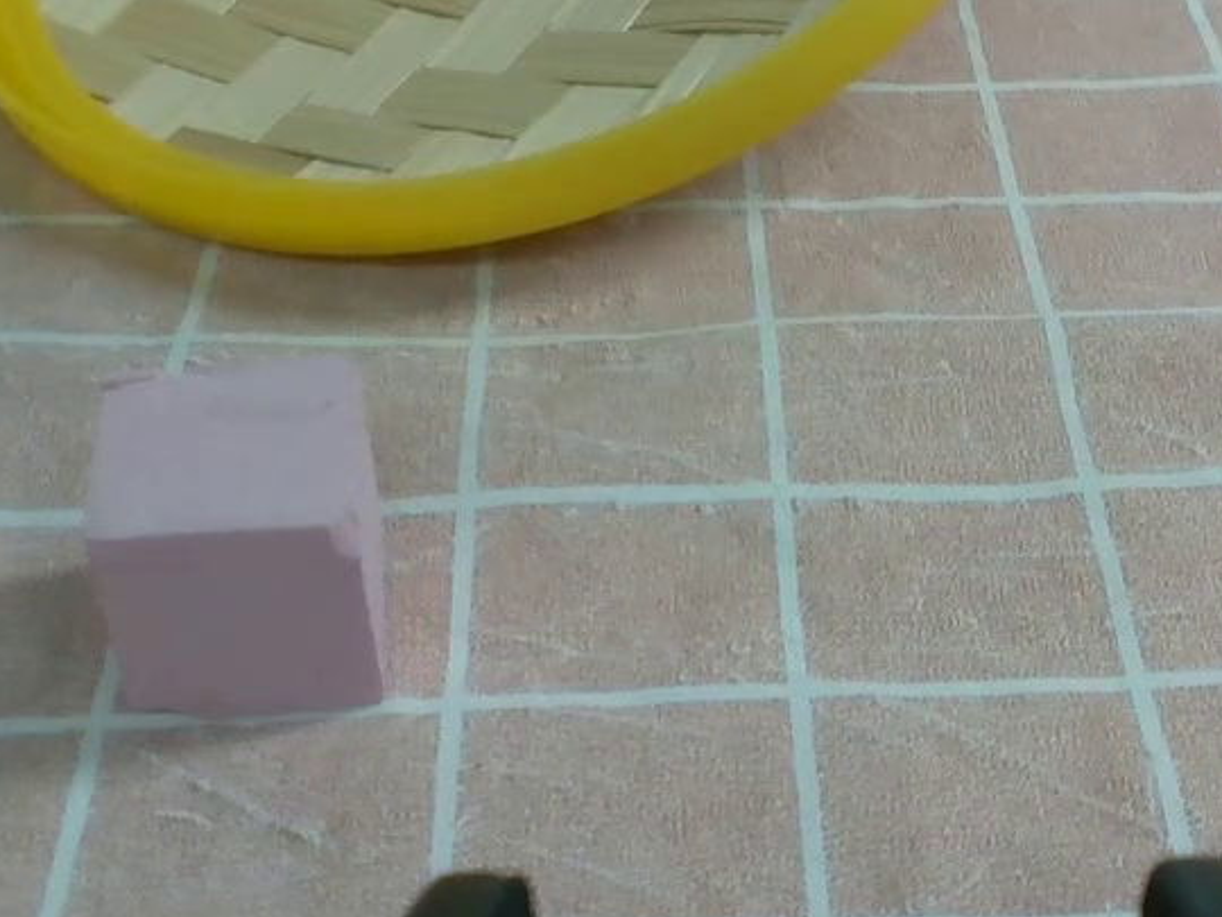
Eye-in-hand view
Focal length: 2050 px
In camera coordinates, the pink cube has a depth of 26.3 cm.
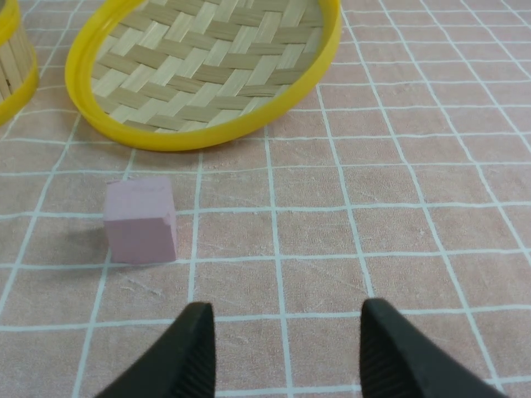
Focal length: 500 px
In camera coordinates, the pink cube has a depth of 26.3 cm.
